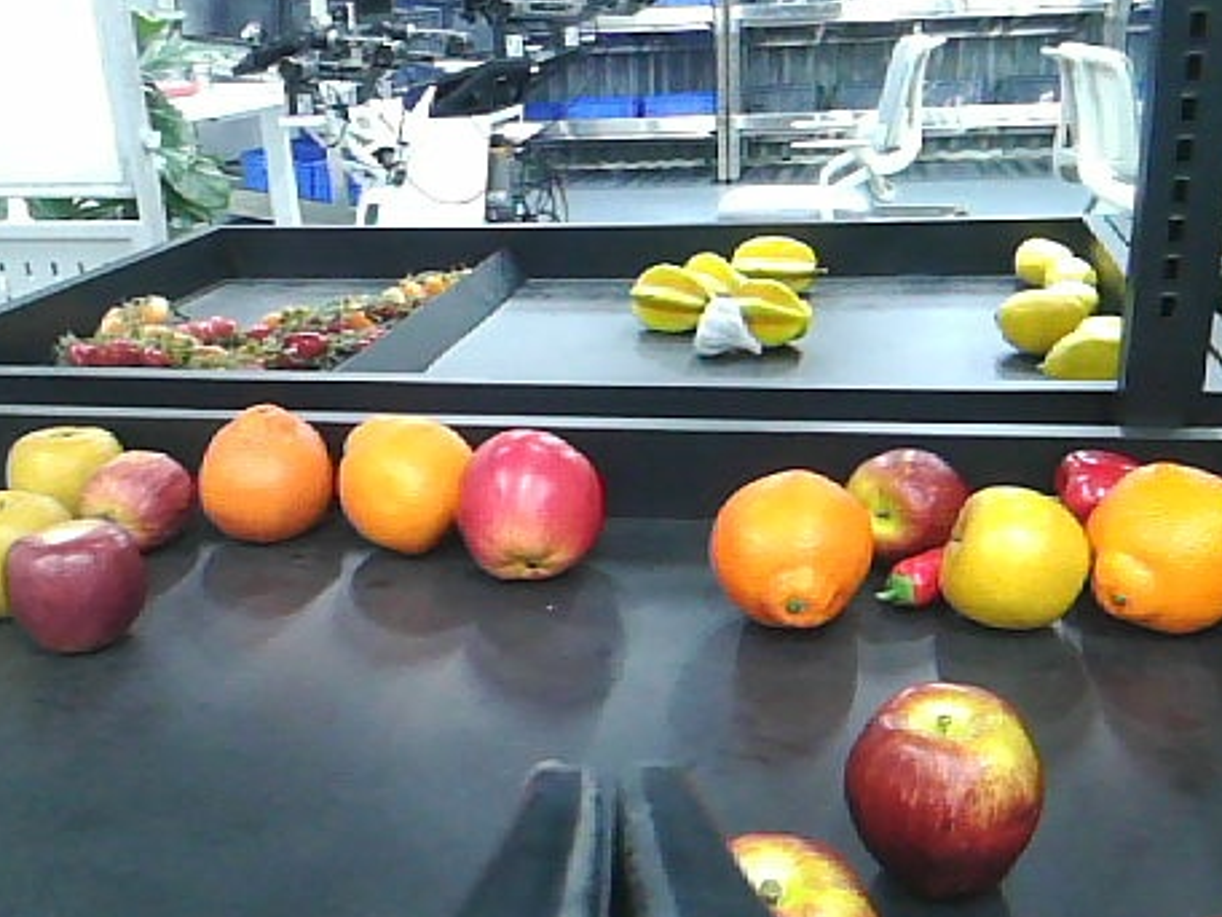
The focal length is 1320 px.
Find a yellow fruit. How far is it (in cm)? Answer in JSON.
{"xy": [1019, 559], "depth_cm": 73.5}
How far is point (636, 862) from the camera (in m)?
0.100
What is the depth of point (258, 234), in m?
1.712
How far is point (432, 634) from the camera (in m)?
0.762
